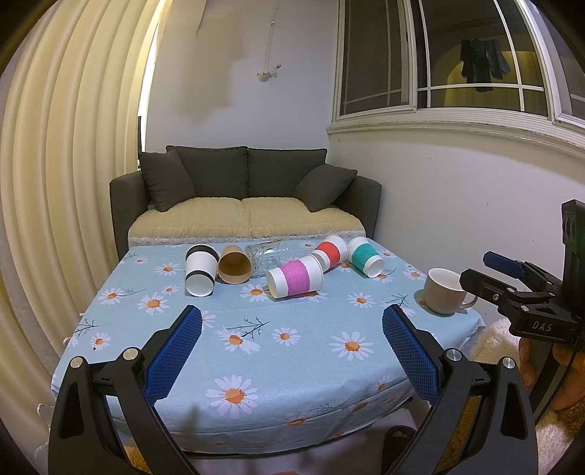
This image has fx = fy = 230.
**Question:** Along the viewing direction, how far away is the pink-sleeved paper cup @ <295, 281>, in cm? Just the number.
**Answer:** 40

**Question:** How far from the pink-sleeved paper cup @ <295, 281> is the daisy-print blue tablecloth @ <285, 351>, in cm? Just the number.
**Answer:** 14

**Question:** Is the distance from the camera to pixel <369, 138> greater than the distance to the daisy-print blue tablecloth @ <285, 351>?
**Answer:** Yep

**Question:** What is the depth value of pixel <404, 189>, in cm? Just the number.
**Answer:** 95

**Question:** Would pixel <408, 106> be farther from the viewpoint than pixel <348, 360>?
**Answer:** Yep

**Question:** Which lies at the greater depth: pixel <108, 285> or pixel <295, 354>?
**Answer:** pixel <108, 285>

**Question:** Check whether the distance from the camera to pixel <322, 88> exceeds 200 cm.
**Answer:** Nope

